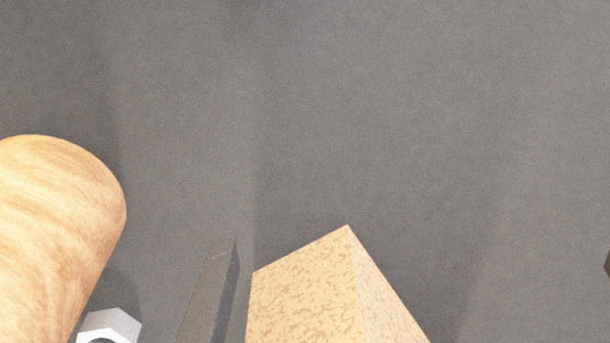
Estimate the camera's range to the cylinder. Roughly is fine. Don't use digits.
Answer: Ten centimetres
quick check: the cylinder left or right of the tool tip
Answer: Left
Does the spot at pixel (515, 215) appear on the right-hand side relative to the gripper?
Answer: Yes
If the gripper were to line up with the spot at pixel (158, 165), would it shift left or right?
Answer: Left
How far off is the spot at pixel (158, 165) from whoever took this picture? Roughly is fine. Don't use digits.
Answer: Fourteen centimetres
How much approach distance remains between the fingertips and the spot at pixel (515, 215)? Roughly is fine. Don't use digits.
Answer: Three centimetres
